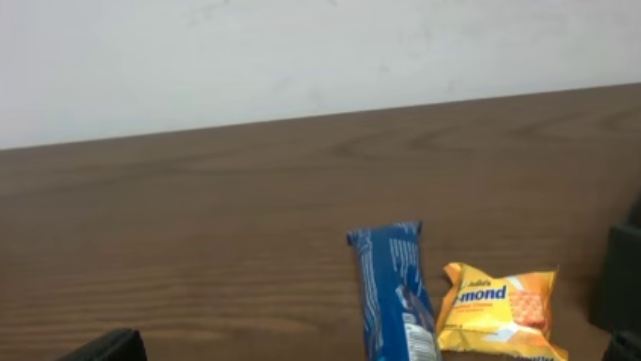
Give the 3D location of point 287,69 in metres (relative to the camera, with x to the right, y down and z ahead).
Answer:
(-0.039, -0.134, 0.601)

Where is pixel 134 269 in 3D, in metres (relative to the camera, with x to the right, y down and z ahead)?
(-0.147, 0.071, 0.407)

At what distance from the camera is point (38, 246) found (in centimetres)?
46.0

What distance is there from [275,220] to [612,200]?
0.28m

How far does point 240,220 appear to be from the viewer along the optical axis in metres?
0.44

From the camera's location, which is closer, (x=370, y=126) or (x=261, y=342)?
(x=261, y=342)

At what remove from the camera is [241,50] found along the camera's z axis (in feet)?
1.95

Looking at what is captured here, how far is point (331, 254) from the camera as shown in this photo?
1.253 ft

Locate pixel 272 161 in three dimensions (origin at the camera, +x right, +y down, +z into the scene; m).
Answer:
(-0.050, -0.020, 0.530)

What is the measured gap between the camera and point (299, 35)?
57.8 cm

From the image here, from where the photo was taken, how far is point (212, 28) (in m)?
0.58

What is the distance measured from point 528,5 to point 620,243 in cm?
37.9

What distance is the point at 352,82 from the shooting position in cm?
60.2

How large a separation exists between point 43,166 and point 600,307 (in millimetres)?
603

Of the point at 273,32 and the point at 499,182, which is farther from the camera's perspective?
the point at 273,32

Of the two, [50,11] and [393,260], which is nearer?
[393,260]

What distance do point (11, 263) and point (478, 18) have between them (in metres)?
0.52

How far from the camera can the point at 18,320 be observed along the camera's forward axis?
37.8 cm

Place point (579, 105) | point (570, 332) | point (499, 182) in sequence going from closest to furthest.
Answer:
point (570, 332), point (499, 182), point (579, 105)

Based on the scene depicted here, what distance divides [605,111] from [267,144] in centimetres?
37.7

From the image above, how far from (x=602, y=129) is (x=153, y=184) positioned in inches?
18.33

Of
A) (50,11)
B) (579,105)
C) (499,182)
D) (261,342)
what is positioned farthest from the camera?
(50,11)

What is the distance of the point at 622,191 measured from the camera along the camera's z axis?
15.24 inches
